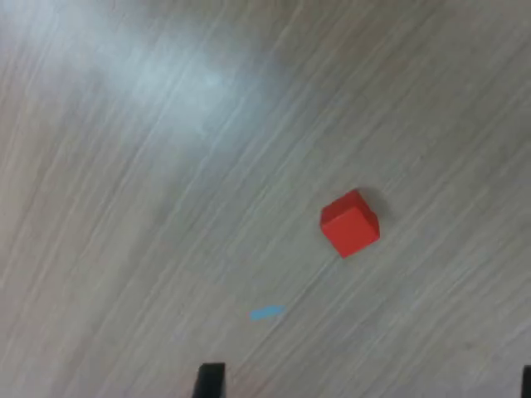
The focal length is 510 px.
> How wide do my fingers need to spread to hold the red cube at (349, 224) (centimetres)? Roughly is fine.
3 centimetres
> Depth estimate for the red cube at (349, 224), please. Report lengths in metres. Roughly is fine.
0.29 metres
